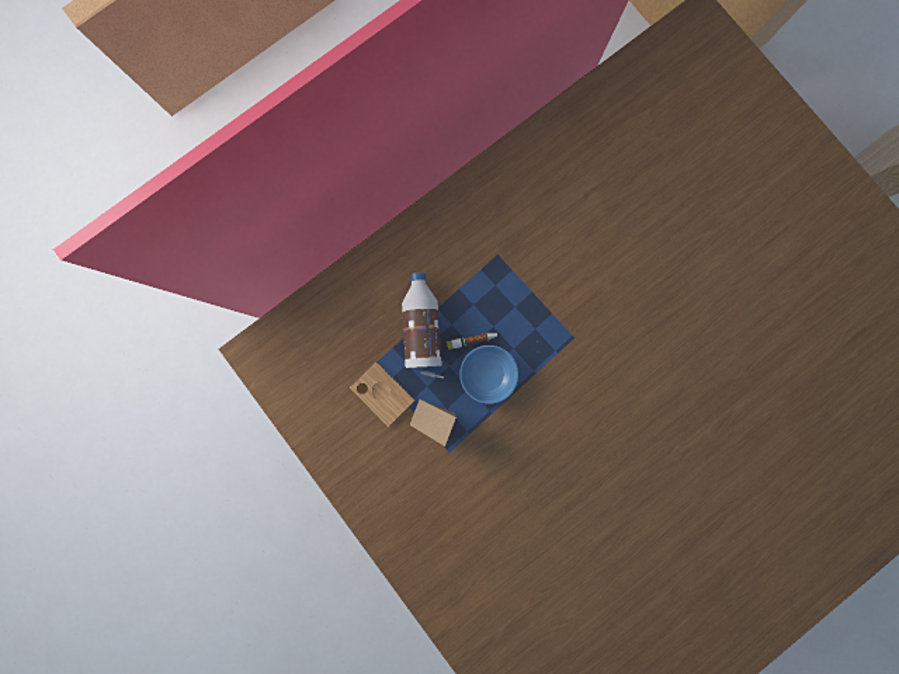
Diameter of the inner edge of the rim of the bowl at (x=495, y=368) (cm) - 10 centimeters
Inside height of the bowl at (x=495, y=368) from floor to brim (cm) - 3 centimeters
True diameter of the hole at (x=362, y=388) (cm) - 2 centimeters
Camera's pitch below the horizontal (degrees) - 85°
